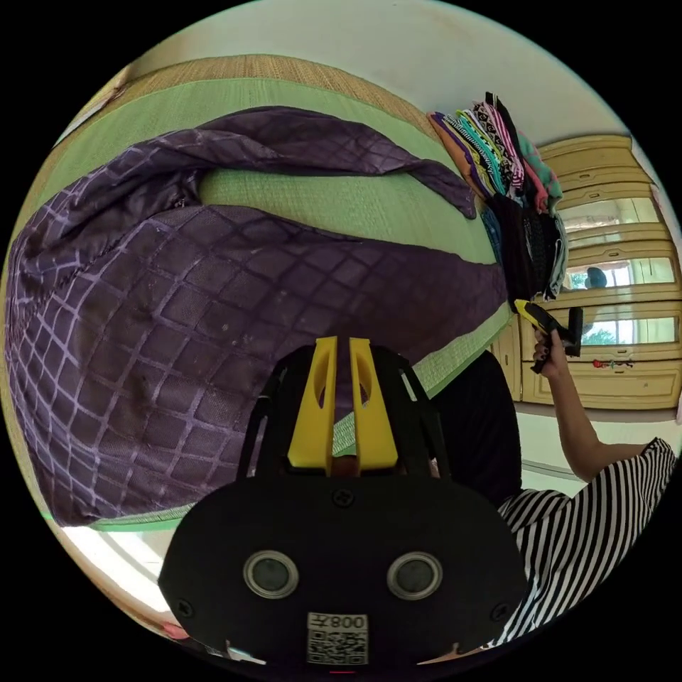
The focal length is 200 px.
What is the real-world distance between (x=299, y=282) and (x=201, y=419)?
0.175 metres

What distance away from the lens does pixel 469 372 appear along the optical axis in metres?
0.403

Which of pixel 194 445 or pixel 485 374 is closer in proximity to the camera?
pixel 194 445

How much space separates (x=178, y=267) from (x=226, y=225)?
0.216ft

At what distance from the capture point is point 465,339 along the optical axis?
0.397 m

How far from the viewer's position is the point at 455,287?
0.371 metres

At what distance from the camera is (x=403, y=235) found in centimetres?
31.8

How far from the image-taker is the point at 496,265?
1.740 ft

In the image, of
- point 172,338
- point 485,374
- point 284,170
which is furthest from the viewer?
point 485,374

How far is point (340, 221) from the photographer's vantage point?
25.5cm

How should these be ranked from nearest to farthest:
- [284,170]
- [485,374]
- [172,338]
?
[172,338] → [284,170] → [485,374]

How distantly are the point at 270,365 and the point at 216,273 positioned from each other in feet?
0.354

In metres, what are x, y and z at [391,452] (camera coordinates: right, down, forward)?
(0.016, 0.037, 0.063)

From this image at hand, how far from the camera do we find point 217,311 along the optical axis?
168mm

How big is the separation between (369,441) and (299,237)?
229 mm

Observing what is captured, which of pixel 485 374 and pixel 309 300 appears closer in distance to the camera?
pixel 309 300

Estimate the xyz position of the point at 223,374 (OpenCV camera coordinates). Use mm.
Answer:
(-117, 26, 170)

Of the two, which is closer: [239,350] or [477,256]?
[239,350]

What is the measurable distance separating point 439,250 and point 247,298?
364mm

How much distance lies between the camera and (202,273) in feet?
0.518

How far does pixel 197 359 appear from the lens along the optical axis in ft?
0.517

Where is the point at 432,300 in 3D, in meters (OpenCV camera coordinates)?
(0.151, -0.082, 0.324)

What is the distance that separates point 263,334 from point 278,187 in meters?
0.201
